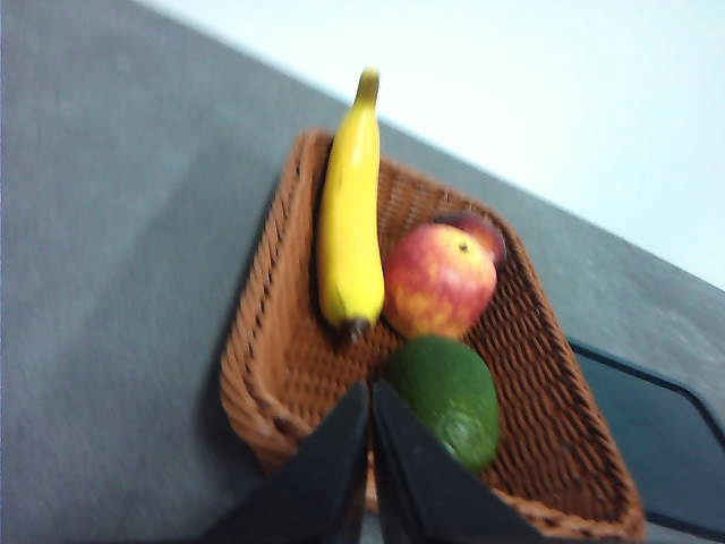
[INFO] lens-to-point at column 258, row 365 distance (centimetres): 18.9
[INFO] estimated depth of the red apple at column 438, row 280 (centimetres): 29.9
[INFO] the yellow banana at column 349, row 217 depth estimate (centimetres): 32.1
